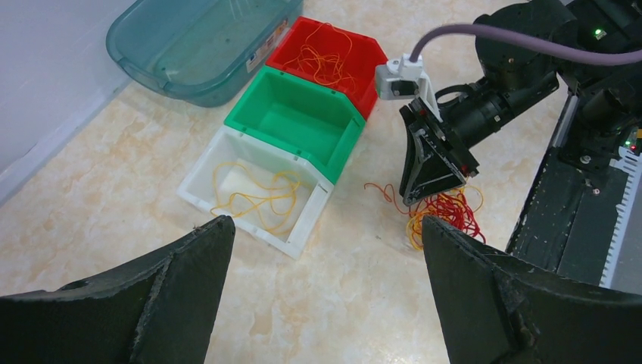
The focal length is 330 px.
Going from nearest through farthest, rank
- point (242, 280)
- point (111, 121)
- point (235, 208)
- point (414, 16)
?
point (242, 280) → point (235, 208) → point (111, 121) → point (414, 16)

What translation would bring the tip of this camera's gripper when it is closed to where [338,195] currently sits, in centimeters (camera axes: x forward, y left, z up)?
(36.1, -1.9, -0.1)

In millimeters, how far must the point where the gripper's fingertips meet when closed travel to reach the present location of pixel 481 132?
261

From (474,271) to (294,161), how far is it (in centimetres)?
37.1

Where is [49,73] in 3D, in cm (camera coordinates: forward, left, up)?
(52.3, 44.8, 17.6)

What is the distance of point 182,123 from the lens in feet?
1.88

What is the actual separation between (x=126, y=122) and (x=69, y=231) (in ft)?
0.67

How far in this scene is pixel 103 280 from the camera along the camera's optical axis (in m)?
0.08

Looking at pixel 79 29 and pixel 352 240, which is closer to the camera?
pixel 352 240

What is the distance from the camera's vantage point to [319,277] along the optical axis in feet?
1.52

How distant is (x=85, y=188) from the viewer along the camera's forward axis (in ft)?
1.74

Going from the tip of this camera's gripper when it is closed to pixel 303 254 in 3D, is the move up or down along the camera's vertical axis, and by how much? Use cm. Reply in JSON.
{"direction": "down", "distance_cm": 8.6}

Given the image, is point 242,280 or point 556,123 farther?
point 556,123

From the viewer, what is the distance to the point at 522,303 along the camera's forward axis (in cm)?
7.1

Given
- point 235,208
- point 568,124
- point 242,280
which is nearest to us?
point 242,280

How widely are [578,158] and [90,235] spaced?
2.520 feet

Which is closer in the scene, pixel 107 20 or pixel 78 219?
pixel 78 219

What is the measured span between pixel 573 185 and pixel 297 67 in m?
0.48

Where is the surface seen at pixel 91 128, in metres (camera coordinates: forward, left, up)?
(0.575, 0.418, 0.095)

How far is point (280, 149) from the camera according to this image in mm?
456

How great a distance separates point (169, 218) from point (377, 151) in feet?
1.13

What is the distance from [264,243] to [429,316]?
9.90 inches

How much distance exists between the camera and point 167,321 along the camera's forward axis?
0.09m

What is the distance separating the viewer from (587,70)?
0.30 meters

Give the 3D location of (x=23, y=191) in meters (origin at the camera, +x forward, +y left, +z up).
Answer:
(0.531, 0.498, -0.016)

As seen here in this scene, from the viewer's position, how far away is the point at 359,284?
457 mm

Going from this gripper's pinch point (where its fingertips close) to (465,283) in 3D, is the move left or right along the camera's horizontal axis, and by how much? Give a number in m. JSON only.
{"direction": "right", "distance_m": 0.043}
